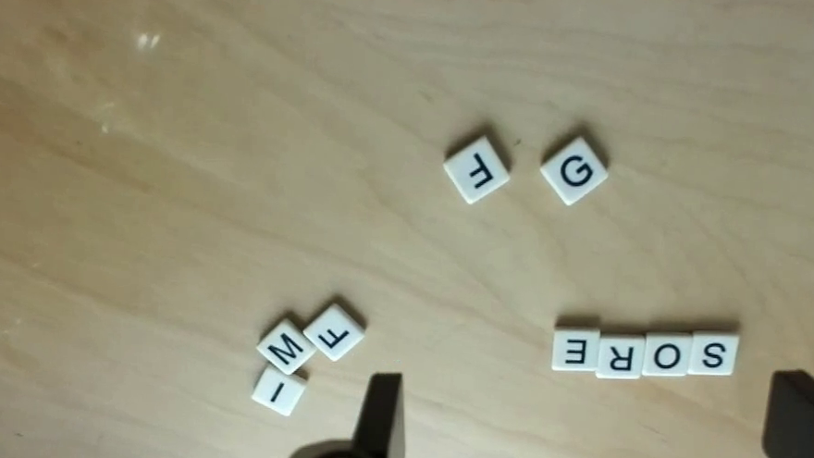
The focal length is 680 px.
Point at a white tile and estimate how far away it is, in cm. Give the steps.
Location: (475, 167)
Endpoints: (454, 184), (498, 157)
Span in pixels = √((498 - 454)² + (184 - 157)²) = 52 px
Physical span ≈ 1.9 cm
Distance from the camera = focal length × physical span / span in pixels = 680 × 1.9 / 52 = 24.8 cm
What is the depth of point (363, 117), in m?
0.25
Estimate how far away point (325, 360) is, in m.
0.29
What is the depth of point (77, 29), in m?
0.24
